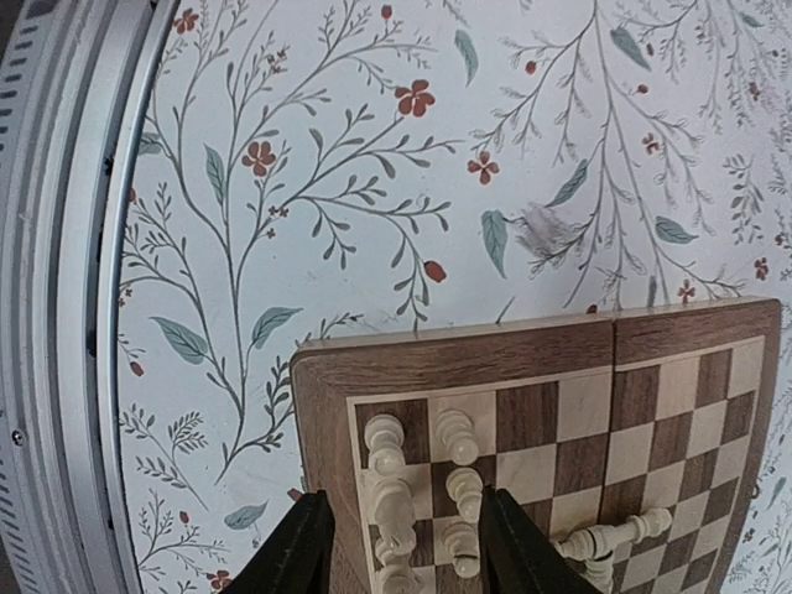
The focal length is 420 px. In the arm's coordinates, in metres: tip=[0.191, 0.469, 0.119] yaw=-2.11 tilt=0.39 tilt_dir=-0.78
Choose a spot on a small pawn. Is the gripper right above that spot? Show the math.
Small pawn: pixel (454, 433)
Where the gripper would land: (383, 412)
Error right in the image: about 0.028 m
Error up in the image: about -0.008 m
Image right, in the arm's axes = (cos(yaw), sin(yaw)) = (cos(-2.11), sin(-2.11)) = (-0.513, -0.858)
Image up, in the arm's axes = (-sin(yaw), cos(yaw)) = (0.858, -0.513)
Move = error right * image right + error up * image up = 0.028 * (-0.513, -0.858) + (-0.008) * (0.858, -0.513) = (-0.021, -0.020) m
New position = tip + move = (0.191, 0.469) + (-0.021, -0.020) = (0.170, 0.449) m
Length of the move = sqrt((-0.021)^2 + (-0.020)^2) = 0.029 m
Lined up (within 0.02 m)? 0.029 >= 0.02, so no
